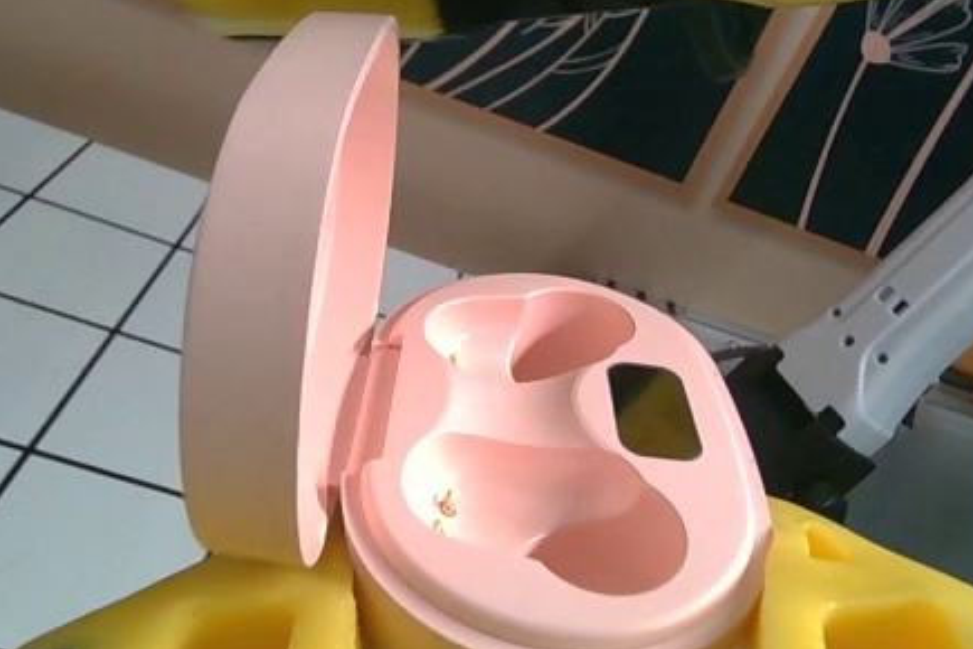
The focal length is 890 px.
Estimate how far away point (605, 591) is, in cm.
7.6
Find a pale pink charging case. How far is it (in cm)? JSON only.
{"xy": [560, 585], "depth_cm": 6.9}
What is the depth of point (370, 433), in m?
0.08
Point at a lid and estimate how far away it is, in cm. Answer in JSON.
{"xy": [280, 309], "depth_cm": 6.6}
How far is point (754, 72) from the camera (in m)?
0.71
